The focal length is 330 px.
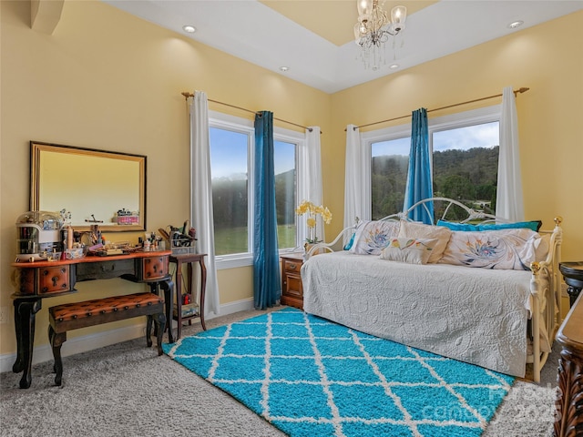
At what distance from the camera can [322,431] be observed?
5.61 feet

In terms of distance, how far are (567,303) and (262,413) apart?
3017 millimetres

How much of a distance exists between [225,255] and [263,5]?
2777 mm

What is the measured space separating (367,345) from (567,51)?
3.22 metres

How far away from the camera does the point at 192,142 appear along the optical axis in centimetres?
337

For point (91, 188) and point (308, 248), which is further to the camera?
point (308, 248)

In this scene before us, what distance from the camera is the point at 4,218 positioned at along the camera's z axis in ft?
7.90

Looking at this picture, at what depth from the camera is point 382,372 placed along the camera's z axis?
7.66 ft

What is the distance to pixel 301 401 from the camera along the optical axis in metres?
1.98

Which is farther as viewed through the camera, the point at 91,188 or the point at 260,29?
the point at 260,29

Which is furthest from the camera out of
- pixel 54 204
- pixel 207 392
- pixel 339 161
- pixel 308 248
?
pixel 339 161

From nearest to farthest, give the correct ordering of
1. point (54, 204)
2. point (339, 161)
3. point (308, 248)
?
point (54, 204) < point (308, 248) < point (339, 161)

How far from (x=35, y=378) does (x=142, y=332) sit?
91 cm

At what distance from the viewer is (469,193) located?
12.0 ft

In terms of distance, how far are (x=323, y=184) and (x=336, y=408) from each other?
11.4ft

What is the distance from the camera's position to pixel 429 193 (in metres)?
3.79

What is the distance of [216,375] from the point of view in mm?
2289

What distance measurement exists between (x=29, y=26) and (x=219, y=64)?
1701 millimetres

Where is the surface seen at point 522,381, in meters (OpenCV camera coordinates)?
(1.54, 1.08, 2.20)

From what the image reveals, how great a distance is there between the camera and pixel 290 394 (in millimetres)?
2047

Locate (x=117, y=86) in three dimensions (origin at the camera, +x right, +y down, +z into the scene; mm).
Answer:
(-1546, -1173, 2949)

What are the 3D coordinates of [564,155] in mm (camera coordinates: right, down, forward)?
(2504, -581, 3037)
